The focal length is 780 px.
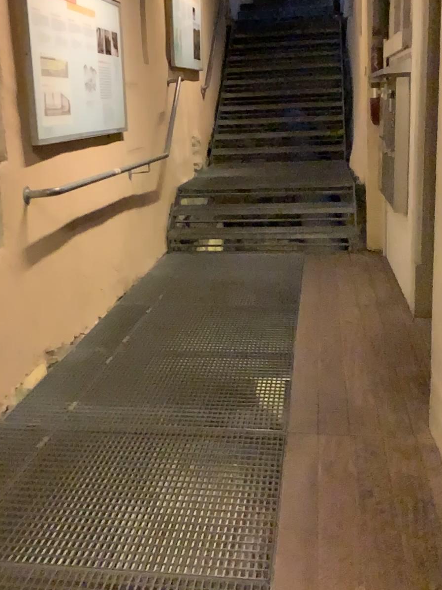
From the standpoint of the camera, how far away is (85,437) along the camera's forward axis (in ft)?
10.3

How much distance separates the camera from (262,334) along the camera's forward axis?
4.39 metres

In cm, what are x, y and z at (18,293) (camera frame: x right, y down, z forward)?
(-100, -1, 382)

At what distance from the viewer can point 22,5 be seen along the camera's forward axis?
3768mm

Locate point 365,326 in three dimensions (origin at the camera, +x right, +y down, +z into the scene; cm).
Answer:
(81, 18, 448)

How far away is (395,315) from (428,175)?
840mm

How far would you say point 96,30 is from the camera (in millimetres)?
4876

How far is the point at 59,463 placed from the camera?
2913mm

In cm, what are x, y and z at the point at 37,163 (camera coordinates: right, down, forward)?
(-96, -69, 403)

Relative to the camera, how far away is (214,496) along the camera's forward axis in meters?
2.66

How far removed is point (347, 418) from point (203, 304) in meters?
1.92

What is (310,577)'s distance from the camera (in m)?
2.19

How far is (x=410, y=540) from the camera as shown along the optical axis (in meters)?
2.35

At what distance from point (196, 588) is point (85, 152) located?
10.3 feet

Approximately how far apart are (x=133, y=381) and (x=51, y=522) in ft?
4.15

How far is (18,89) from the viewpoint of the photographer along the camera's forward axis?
3802 mm
